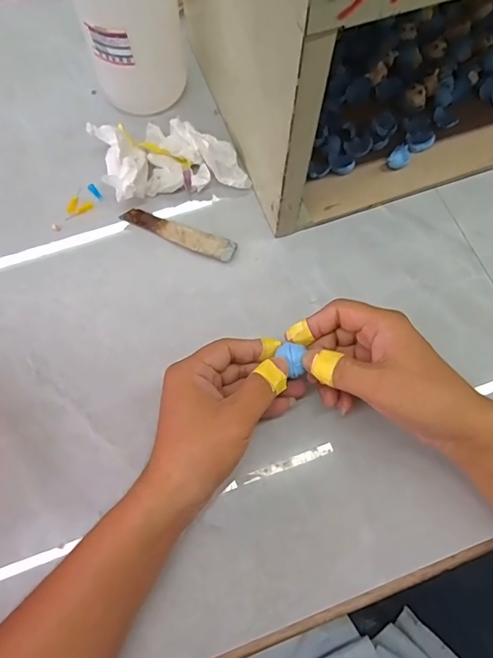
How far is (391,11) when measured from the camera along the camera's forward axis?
261mm

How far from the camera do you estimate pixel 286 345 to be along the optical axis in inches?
14.16

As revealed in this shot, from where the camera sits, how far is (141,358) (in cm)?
41.4

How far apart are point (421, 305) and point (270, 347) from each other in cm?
16.3

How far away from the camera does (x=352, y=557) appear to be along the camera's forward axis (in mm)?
356

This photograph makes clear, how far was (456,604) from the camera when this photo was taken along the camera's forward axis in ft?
1.533

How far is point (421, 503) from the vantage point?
0.366m

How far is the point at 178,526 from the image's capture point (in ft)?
1.021

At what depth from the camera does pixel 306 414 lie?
0.395 m

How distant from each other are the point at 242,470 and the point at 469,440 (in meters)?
0.173

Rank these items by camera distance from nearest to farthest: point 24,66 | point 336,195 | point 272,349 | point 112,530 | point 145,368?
point 112,530, point 272,349, point 145,368, point 336,195, point 24,66

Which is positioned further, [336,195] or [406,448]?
[336,195]

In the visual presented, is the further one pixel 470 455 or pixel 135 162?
pixel 135 162

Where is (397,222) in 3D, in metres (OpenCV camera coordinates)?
(0.150, -0.105, 0.460)

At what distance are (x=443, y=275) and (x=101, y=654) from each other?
1.333ft

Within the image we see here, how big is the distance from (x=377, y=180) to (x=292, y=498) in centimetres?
31.3

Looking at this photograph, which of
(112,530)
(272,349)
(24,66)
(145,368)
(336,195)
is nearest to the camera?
(112,530)

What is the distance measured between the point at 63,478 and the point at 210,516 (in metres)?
0.123

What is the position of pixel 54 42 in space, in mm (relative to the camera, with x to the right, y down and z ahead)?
(-221, -330, 537)

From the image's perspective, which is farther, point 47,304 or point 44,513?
point 47,304

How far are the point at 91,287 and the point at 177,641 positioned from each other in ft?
0.982

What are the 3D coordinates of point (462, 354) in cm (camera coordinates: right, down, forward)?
(19.4, 2.3, 41.9)

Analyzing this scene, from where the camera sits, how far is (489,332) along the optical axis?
16.63 inches
